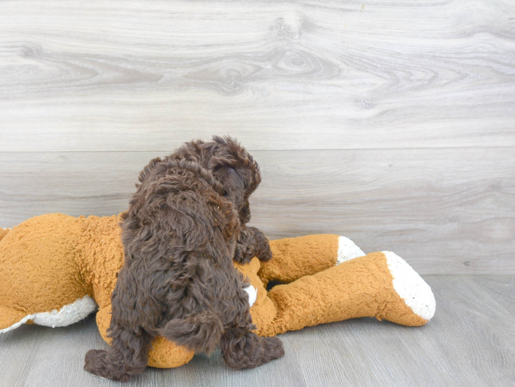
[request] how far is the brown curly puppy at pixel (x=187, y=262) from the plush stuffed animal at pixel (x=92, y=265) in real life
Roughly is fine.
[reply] 173 millimeters
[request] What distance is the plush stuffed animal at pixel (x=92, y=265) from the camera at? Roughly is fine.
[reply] 764 millimeters
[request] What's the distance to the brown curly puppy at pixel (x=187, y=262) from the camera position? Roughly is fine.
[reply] 654 millimeters
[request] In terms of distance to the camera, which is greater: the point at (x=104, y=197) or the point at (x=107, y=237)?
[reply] The point at (x=104, y=197)
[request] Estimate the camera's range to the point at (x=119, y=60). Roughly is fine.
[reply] 858 millimeters
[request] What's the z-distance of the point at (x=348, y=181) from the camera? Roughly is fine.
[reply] 915 millimeters
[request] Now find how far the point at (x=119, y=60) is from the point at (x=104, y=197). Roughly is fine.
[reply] 220 millimeters
